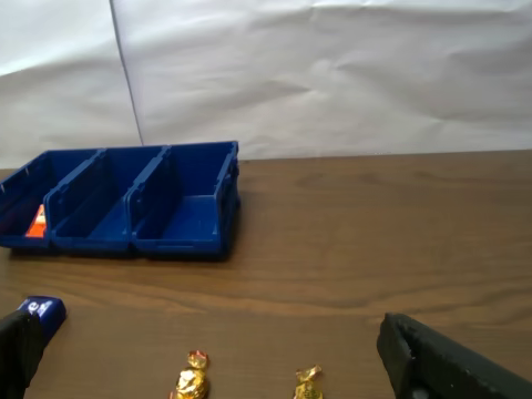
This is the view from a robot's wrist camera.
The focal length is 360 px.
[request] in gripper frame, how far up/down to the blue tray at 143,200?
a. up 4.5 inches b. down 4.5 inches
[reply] b
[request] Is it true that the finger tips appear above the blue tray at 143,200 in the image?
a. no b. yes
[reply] a
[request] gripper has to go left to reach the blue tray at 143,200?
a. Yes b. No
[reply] a
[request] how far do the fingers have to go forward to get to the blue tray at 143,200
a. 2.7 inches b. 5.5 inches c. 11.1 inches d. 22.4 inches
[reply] c
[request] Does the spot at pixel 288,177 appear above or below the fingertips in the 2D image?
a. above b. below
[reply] a
